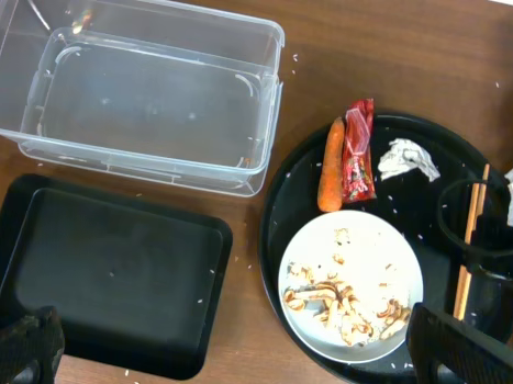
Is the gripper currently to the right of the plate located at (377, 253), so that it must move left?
No
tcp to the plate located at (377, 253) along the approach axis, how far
Roughly 31.5 centimetres ahead of the tips.
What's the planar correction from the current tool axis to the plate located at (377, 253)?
Go 18.1 centimetres to the right and 19.7 centimetres down.
